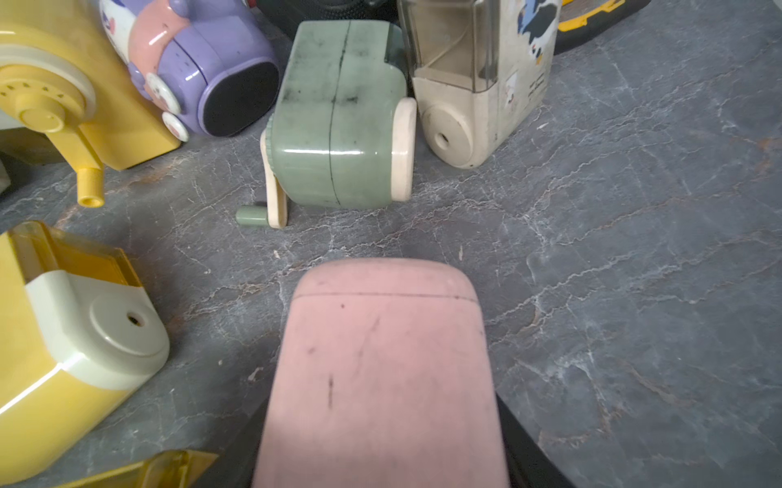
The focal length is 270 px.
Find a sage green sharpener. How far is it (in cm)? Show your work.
Pixel: (339, 126)
Edge pixels: (268, 120), (415, 129)
Apparent size = √((415 − 268)² + (129 − 120)²) = 147 px
True size ≈ 6.8 cm
Depth = focal length × true size / apparent size = 270 × 6.8 / 147 = 12.5 cm
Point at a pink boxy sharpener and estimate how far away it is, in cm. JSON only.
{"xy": [380, 359], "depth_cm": 6.6}
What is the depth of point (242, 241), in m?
0.167
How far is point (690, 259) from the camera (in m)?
0.145
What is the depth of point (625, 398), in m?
0.126
